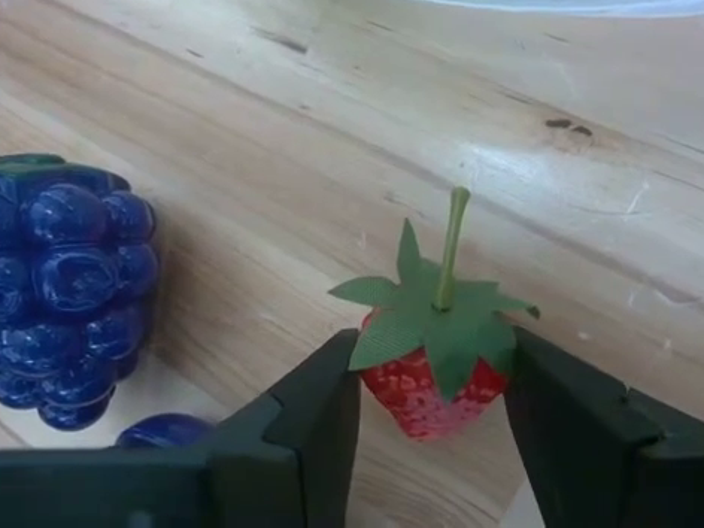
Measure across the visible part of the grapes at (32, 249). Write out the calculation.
Physical size ≈ 5.7 cm
Endpoints: (32, 154), (32, 409)
Size in pixels = 409 - 154 = 255 px
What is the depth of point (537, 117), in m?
0.12
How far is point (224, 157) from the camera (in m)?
0.14
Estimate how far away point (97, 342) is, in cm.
10.9
